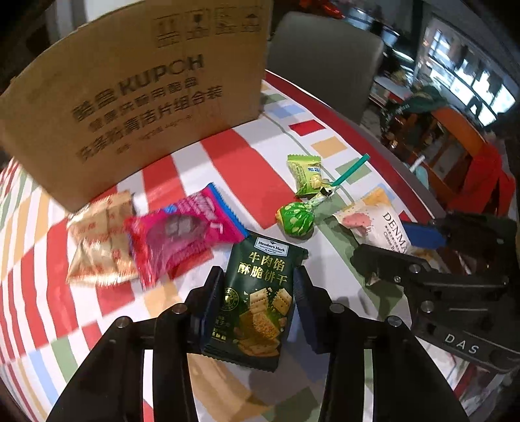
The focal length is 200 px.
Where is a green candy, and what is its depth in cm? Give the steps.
Location: (295, 217)
Edge pixels: (287, 204), (306, 233)
Size in pixels = sqrt((306 - 287)^2 + (233 - 204)^2) = 35 px
Real size ≈ 2.3 cm
Depth = focal length * real size / size in pixels = 200 * 2.3 / 35 = 13.1 cm
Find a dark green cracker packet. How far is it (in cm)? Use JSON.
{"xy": [255, 314], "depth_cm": 10.0}
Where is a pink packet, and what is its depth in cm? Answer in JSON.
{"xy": [172, 233], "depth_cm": 11.1}
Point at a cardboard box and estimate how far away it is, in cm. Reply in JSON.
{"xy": [156, 76], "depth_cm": 10.0}
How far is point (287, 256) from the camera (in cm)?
11.9
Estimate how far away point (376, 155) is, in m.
0.19
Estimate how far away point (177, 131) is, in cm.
15.7
